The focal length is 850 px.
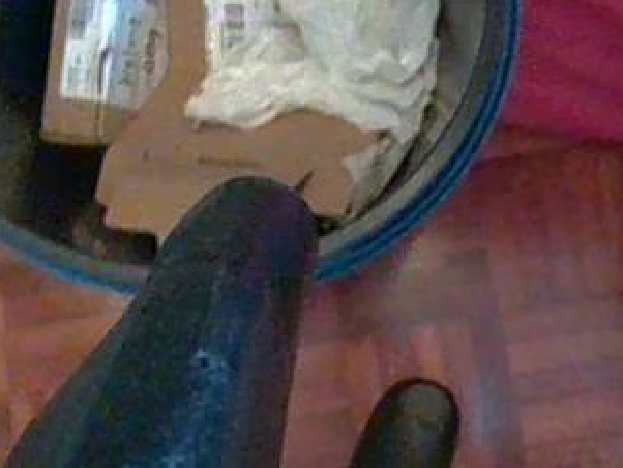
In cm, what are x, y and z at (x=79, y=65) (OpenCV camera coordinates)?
(-13.8, -10.2, 52.2)

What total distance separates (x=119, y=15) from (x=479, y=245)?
1.031 feet

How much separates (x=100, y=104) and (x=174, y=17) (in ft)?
0.27

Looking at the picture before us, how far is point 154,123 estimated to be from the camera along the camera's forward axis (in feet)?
1.77

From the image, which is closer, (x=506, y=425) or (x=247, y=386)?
(x=247, y=386)

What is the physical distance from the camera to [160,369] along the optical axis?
66 millimetres

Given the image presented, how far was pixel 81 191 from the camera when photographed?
1.735ft

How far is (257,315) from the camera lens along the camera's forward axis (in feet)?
0.25

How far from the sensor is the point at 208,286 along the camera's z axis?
7.5cm

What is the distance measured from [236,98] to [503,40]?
193 mm

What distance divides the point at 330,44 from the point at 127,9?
0.421 feet

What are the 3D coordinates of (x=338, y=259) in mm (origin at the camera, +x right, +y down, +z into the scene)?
(12, 12, 385)

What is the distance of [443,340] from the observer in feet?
2.13

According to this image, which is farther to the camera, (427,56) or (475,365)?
(475,365)

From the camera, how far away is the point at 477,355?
2.123ft

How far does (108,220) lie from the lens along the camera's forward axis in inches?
19.79

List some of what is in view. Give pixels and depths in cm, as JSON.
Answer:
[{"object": "bin", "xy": [479, 83], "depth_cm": 38.2}]
